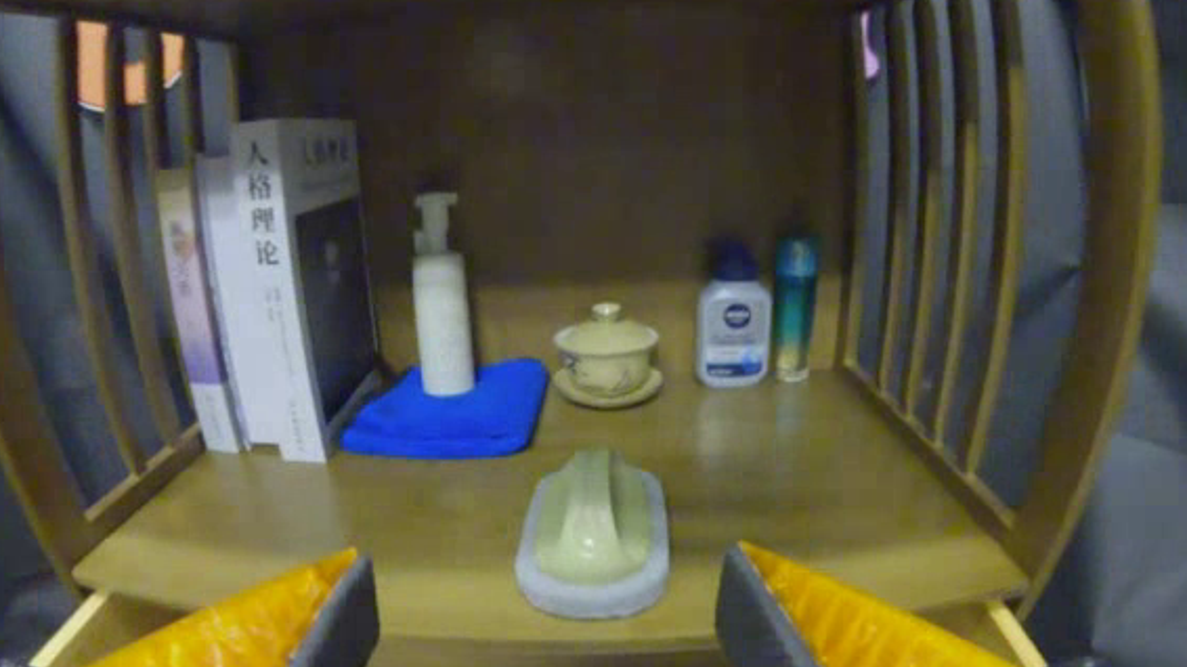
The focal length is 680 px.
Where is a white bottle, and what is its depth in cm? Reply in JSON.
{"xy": [732, 300], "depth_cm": 55.5}
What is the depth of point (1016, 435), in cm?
81.3
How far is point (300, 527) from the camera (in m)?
0.37
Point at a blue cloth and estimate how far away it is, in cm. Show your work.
Pixel: (416, 426)
Edges: (351, 423), (541, 404)
Size in pixels = sqrt((541 - 351)**2 + (423 - 404)**2) = 191 px
True size ~ 14.7 cm
Distance from the camera = focal length * true size / size in pixels = 680 * 14.7 / 191 = 52.3 cm
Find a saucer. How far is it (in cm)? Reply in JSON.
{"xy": [565, 384], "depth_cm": 56.5}
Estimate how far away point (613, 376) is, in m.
0.52
